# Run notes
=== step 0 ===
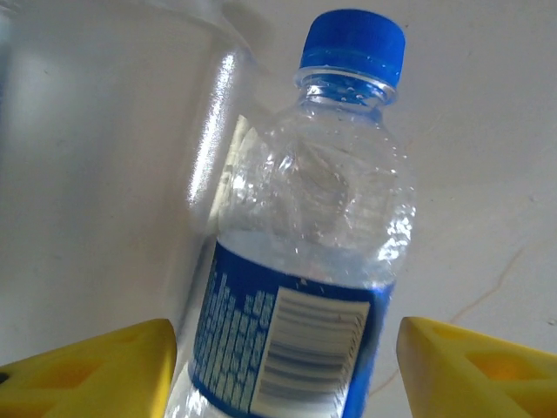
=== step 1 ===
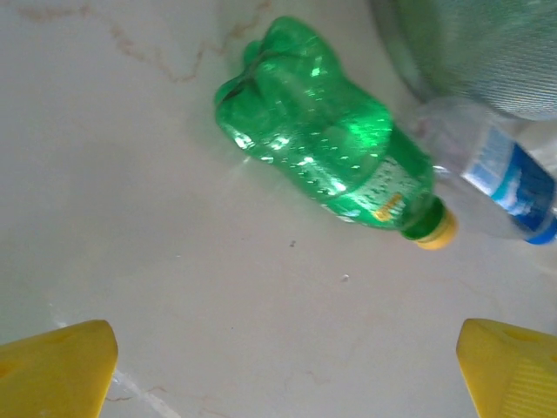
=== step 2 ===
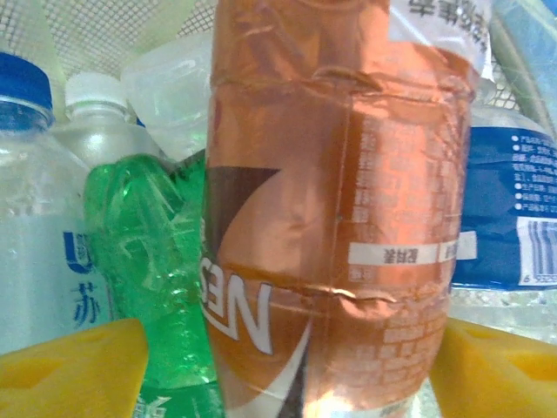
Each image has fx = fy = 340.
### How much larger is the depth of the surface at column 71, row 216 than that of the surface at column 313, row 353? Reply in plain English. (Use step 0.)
The surface at column 71, row 216 is farther from the camera than the surface at column 313, row 353 by 59 mm.

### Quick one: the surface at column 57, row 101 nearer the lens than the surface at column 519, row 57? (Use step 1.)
Yes

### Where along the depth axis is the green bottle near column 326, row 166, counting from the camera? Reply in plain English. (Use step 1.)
The distance between the lens and the green bottle near column 326, row 166 is 153 mm.

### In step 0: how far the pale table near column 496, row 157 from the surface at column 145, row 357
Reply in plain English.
Going straight from the pale table near column 496, row 157 to the surface at column 145, row 357 covers 136 mm.

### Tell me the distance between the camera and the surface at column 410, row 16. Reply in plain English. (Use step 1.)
The estimated depth of the surface at column 410, row 16 from the camera is 207 mm.

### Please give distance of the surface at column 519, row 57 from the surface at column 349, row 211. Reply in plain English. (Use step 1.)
The surface at column 519, row 57 and the surface at column 349, row 211 are 121 mm apart.

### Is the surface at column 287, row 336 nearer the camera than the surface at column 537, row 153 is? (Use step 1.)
Yes

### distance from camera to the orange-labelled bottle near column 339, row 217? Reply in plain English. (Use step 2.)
Measured from the camera, the orange-labelled bottle near column 339, row 217 is 62 mm away.

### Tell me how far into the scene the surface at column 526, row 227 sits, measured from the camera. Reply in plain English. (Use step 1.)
The surface at column 526, row 227 sits 232 mm from the camera.

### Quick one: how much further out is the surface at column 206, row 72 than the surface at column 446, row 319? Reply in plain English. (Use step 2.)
Subtracting the depth of the surface at column 446, row 319 from that of the surface at column 206, row 72 gives 75 mm.

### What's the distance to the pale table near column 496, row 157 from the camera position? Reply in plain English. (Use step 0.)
The pale table near column 496, row 157 has a depth from the camera of 129 mm.

